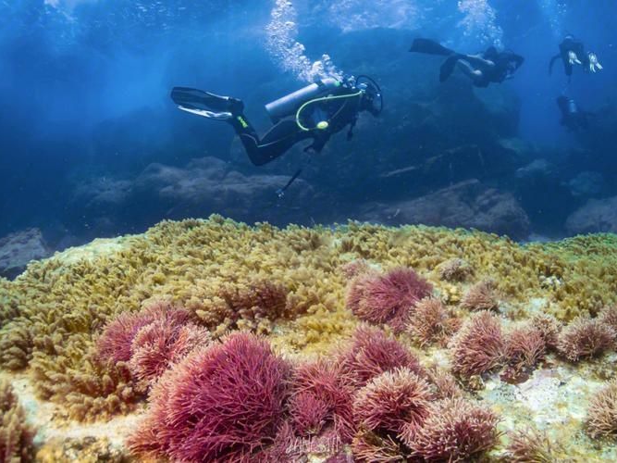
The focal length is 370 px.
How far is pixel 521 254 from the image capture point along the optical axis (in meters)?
4.89

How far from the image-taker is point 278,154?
936cm

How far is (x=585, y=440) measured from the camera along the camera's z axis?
2378mm

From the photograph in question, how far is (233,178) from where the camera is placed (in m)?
20.1

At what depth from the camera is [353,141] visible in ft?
67.1

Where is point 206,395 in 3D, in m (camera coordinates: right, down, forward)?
(-0.65, 1.05, 2.38)

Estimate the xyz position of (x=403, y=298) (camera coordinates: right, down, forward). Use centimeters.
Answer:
(99, 70, 384)

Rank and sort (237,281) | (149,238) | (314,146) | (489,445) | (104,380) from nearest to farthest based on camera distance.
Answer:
(489,445) → (104,380) → (237,281) → (149,238) → (314,146)

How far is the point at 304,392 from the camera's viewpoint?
8.55 ft

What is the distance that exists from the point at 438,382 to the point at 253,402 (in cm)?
131

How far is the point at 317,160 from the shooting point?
791 inches

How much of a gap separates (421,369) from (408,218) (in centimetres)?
1588

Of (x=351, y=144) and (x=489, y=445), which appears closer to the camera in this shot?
(x=489, y=445)

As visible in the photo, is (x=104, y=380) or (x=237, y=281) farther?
(x=237, y=281)

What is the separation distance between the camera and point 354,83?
30.8ft

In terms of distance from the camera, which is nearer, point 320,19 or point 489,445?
point 489,445

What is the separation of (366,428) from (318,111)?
9.09m

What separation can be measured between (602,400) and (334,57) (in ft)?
88.3

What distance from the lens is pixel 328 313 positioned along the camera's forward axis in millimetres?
4029

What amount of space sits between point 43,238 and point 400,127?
22.0 m

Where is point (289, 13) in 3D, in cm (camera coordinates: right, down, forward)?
(-152, -1799, 3061)

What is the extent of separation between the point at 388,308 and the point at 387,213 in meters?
15.3

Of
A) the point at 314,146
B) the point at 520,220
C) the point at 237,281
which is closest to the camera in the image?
the point at 237,281
